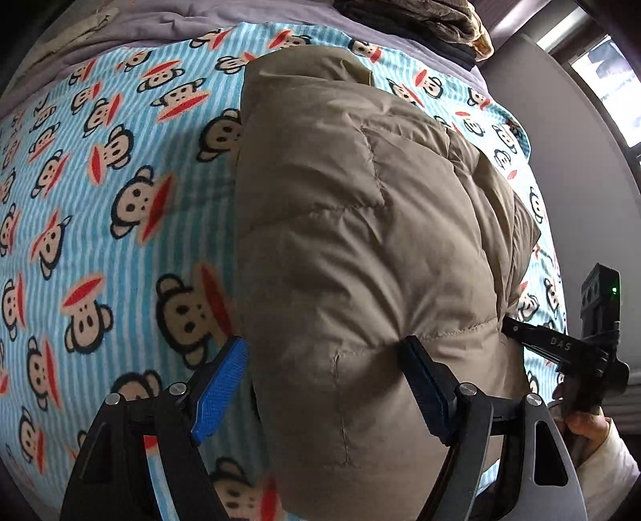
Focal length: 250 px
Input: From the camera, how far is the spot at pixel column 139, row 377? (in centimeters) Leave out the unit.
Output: 13.0
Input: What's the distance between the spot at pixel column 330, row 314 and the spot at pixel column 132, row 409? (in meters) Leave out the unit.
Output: 0.082
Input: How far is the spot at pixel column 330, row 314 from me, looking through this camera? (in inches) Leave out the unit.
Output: 3.7
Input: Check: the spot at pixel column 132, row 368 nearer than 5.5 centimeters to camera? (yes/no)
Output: No
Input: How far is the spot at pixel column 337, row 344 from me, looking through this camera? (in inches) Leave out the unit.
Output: 3.7
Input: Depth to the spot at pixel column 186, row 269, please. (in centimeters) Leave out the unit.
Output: 16.5
